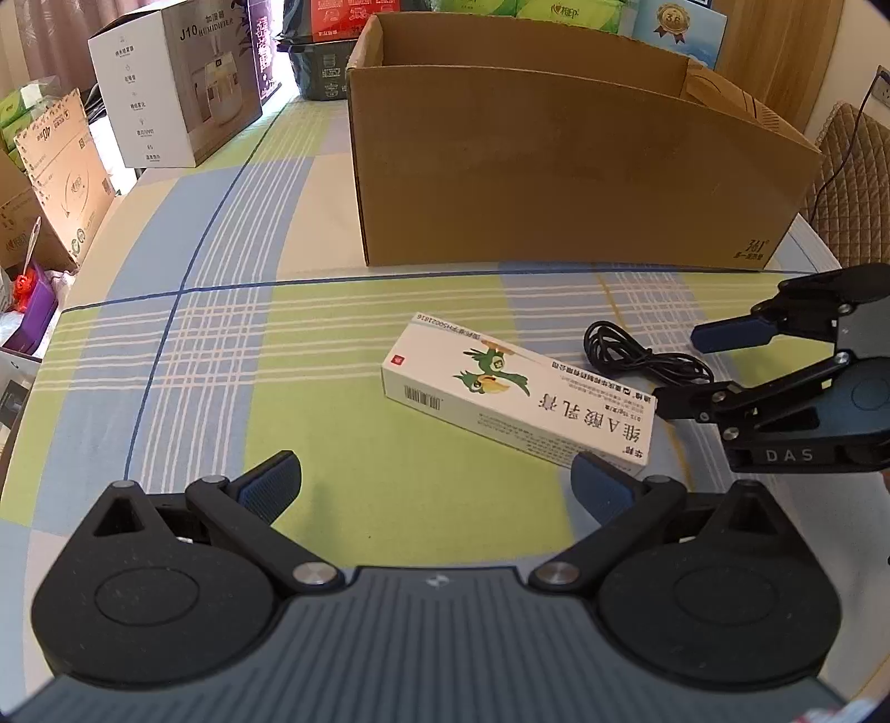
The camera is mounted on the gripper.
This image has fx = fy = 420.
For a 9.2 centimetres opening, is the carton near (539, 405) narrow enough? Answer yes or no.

Yes

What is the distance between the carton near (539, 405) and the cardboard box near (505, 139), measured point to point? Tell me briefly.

Straight-line distance, the carton near (539, 405) to the cardboard box near (505, 139): 13.0 centimetres.

